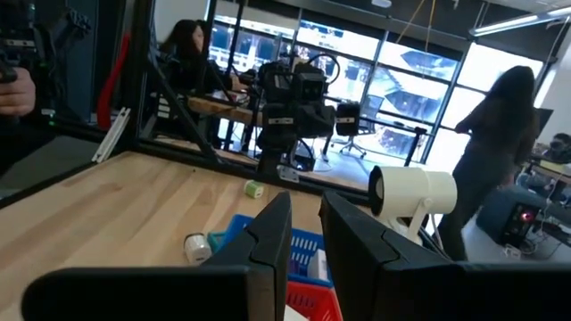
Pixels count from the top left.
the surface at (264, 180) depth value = 74 centimetres.
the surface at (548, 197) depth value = 282 centimetres.
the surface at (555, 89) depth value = 373 centimetres.
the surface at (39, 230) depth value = 39 centimetres.
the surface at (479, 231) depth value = 300 centimetres.
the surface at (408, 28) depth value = 385 centimetres.
